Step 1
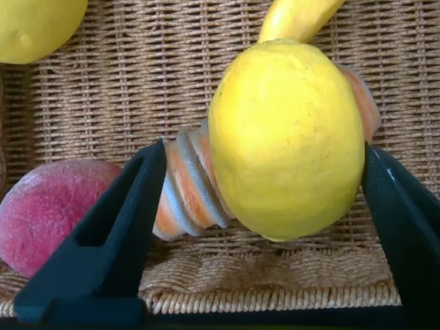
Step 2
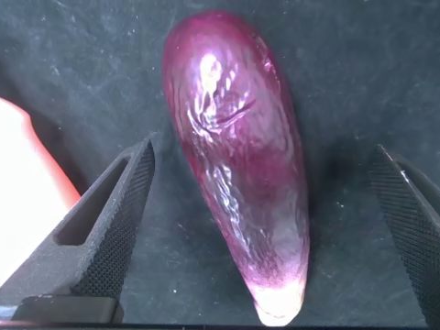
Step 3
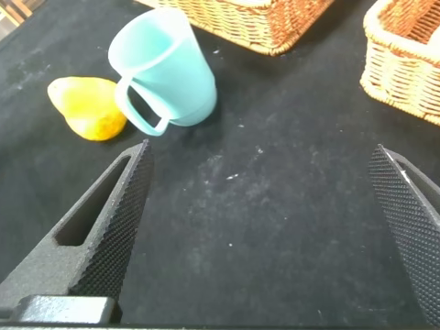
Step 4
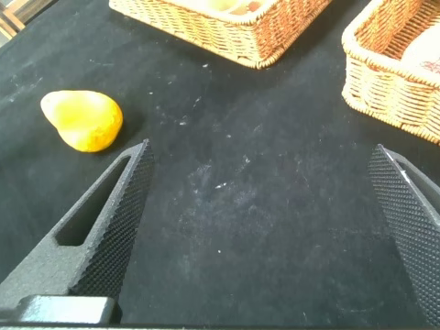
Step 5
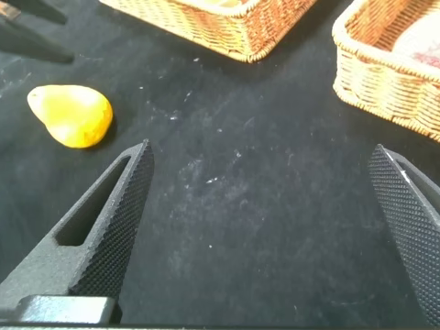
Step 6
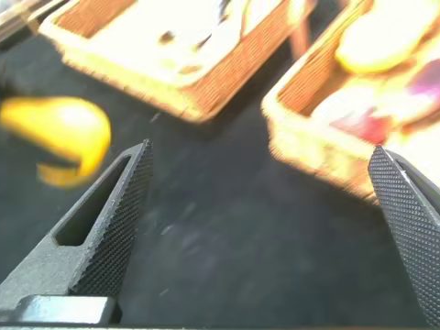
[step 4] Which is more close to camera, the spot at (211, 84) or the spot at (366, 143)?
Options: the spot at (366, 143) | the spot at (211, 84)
the spot at (366, 143)
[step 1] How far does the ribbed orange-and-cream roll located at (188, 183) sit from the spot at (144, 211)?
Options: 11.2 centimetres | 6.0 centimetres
6.0 centimetres
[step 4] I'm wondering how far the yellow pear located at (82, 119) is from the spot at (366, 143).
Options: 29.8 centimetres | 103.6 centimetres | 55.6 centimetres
29.8 centimetres
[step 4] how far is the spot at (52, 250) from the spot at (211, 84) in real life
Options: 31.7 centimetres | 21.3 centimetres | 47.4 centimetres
31.7 centimetres
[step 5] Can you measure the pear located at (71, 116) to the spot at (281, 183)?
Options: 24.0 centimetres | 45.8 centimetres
24.0 centimetres
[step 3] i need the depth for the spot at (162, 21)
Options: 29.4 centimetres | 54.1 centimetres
29.4 centimetres
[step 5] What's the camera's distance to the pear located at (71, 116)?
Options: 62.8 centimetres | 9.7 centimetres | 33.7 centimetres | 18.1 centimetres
33.7 centimetres
